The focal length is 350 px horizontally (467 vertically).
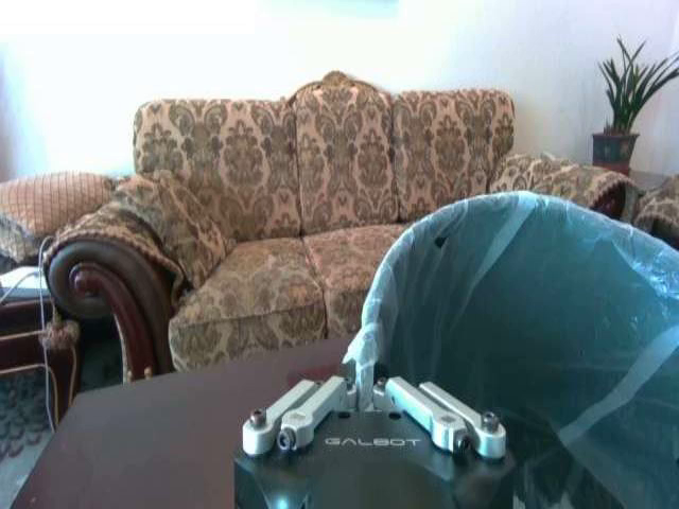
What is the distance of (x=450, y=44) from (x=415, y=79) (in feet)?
0.923

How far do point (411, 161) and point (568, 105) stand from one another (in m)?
1.457

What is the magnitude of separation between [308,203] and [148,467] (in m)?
1.305

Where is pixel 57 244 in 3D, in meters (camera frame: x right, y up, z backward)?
(-0.875, 0.027, -1.060)

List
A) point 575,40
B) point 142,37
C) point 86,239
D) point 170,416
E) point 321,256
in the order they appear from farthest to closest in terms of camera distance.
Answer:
point 575,40 → point 142,37 → point 321,256 → point 86,239 → point 170,416

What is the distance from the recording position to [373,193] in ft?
6.122

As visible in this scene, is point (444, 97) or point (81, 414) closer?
point (81, 414)

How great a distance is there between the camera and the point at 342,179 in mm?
1821

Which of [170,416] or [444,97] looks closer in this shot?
[170,416]

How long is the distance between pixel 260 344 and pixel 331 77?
1.241 meters

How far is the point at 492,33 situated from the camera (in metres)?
2.219

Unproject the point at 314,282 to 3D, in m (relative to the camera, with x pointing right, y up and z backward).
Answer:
(-0.105, -0.075, -1.330)

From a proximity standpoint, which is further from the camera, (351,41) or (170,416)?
(351,41)

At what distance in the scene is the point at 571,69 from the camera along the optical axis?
7.950 feet

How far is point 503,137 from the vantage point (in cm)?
201.6

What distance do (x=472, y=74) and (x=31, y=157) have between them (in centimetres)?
253.2

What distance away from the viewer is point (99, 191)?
60.05 inches

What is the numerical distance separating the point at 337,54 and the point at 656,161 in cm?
269.1

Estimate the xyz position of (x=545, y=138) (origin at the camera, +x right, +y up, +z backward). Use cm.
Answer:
(148.5, 64.5, -249.2)

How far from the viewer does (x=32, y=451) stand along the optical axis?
134.9cm

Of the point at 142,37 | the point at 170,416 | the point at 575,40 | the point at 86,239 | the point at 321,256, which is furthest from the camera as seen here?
the point at 575,40

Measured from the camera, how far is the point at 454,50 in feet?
7.163

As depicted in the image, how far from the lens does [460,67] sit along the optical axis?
7.268ft
